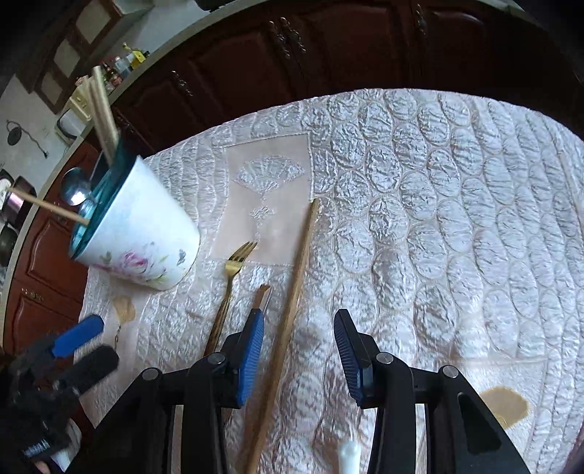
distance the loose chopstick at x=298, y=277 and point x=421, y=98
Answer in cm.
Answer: 20.1
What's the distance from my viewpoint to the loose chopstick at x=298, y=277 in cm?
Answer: 16.6
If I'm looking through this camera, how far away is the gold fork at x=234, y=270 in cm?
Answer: 19.2
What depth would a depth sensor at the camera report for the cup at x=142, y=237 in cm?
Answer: 15.6
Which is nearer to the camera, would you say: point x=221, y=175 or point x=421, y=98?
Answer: point x=421, y=98
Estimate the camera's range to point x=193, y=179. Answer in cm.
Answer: 24.8
